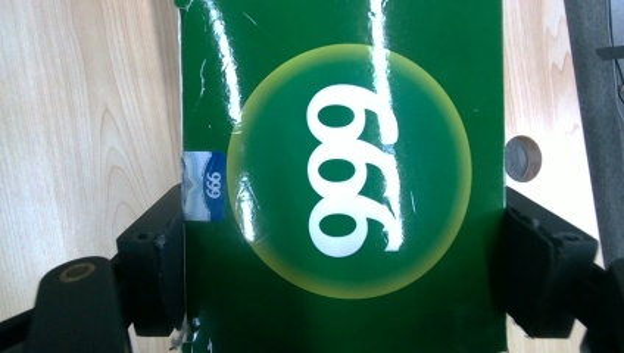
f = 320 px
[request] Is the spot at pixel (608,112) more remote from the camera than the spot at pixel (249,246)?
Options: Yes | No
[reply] Yes
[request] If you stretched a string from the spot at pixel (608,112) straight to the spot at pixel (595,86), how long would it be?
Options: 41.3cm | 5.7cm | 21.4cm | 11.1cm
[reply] 11.1cm
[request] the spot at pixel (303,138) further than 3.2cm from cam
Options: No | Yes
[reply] Yes
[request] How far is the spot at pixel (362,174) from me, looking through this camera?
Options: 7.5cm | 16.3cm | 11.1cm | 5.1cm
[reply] 7.5cm
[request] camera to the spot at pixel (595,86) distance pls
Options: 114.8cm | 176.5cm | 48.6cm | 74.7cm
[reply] 114.8cm
